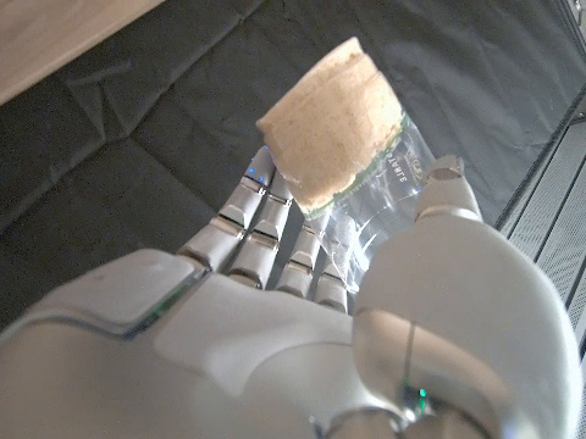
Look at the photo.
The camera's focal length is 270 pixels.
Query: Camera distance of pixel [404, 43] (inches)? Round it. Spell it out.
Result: twenty-five inches
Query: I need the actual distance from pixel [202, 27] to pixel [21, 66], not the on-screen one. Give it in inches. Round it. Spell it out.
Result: ten inches
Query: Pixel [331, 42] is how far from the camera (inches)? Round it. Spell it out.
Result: twenty-three inches
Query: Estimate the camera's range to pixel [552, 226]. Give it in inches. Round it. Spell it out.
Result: fifty-five inches
